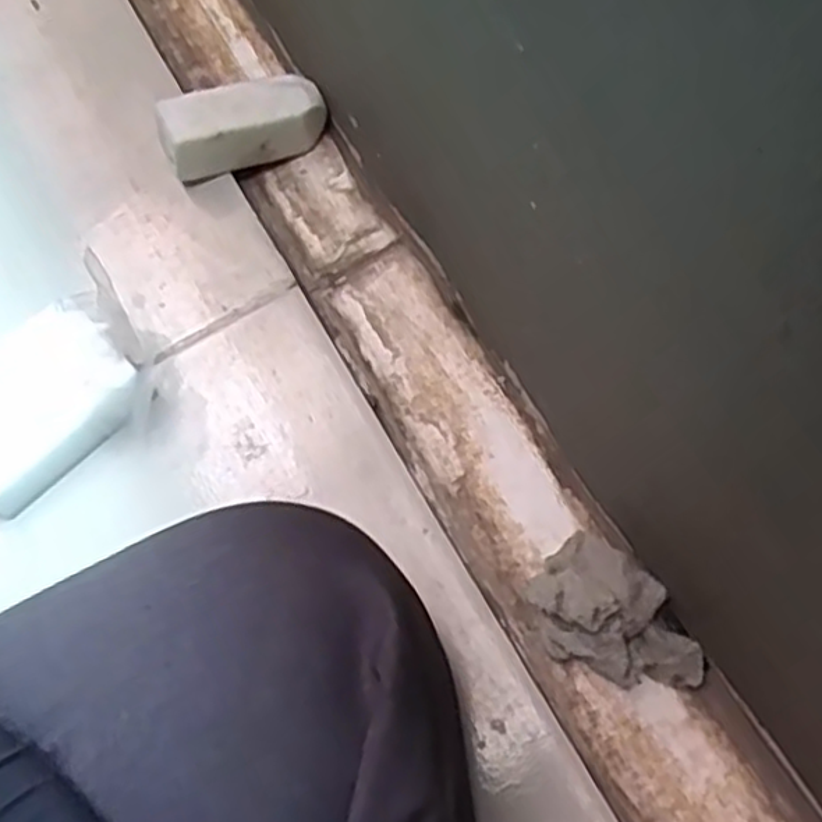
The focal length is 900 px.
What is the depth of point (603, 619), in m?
0.397
